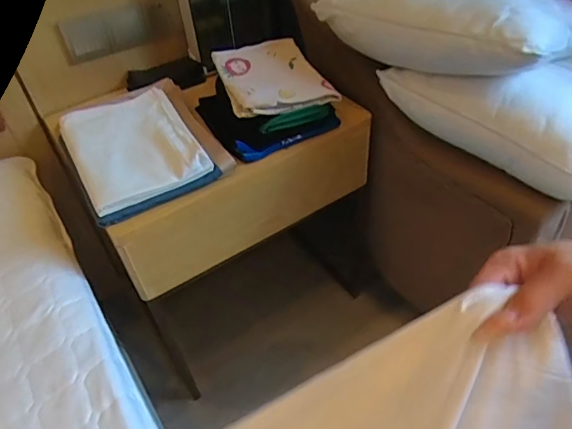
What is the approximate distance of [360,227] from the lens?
111.8 cm

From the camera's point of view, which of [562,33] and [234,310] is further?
[234,310]

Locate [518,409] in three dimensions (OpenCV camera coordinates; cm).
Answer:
(13.8, 11.6, 28.3)

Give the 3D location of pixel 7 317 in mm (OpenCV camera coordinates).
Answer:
(-433, 161, 740)

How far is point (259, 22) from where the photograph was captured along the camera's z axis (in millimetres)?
1084

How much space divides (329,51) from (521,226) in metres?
0.533

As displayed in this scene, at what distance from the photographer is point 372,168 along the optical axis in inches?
40.20

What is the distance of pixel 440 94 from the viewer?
0.860 metres

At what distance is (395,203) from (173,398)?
75.2 cm

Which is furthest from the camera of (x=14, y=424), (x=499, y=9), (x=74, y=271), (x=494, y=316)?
(x=74, y=271)

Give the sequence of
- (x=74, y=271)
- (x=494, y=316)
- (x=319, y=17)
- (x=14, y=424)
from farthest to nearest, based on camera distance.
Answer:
(x=319, y=17) → (x=74, y=271) → (x=14, y=424) → (x=494, y=316)

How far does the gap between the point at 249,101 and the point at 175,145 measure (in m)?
0.154

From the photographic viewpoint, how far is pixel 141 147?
33.10 inches

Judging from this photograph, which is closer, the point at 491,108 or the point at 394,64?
the point at 491,108

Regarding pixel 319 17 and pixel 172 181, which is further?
pixel 319 17

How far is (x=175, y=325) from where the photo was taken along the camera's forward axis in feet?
4.050

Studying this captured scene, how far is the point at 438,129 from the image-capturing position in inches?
35.24

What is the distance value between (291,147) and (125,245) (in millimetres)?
351

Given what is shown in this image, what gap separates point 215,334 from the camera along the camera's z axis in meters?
1.241

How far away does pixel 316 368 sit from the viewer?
3.844 ft

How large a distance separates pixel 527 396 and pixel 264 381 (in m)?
1.041

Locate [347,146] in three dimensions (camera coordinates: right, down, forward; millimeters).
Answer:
(130, -142, 997)

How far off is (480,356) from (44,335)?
0.652 meters
